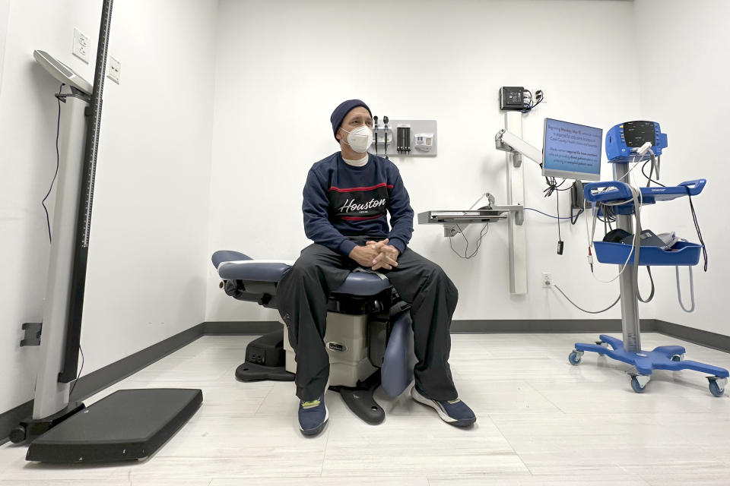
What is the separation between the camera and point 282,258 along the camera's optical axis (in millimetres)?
2180

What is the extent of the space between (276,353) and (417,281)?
80cm

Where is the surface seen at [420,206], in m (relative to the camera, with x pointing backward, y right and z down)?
(-2.21, 0.41, -0.27)

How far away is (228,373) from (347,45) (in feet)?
7.71

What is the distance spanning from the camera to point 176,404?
99 centimetres

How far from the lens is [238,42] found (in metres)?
2.25

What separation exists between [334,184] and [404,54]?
1569 millimetres

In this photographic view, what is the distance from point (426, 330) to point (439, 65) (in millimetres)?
2100

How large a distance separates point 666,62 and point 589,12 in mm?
688

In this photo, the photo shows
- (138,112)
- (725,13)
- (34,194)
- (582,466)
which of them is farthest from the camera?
(725,13)

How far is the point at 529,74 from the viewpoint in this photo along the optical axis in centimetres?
230

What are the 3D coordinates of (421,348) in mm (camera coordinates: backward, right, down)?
(-1064, 202, 376)

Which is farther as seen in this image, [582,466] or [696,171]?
[696,171]

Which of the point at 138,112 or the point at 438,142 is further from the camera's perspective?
the point at 438,142

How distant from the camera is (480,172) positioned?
2.24 m

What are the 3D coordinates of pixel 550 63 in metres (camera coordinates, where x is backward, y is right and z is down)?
(-2.31, 1.43, -1.39)

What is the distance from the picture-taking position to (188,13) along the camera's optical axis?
1.87 m

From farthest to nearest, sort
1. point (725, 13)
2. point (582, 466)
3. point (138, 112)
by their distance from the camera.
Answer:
point (725, 13) → point (138, 112) → point (582, 466)

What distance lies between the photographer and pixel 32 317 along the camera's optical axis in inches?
37.5

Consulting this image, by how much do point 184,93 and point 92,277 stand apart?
1.24 m

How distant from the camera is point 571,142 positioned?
1814mm

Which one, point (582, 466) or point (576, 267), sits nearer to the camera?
point (582, 466)

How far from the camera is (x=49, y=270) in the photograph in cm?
88
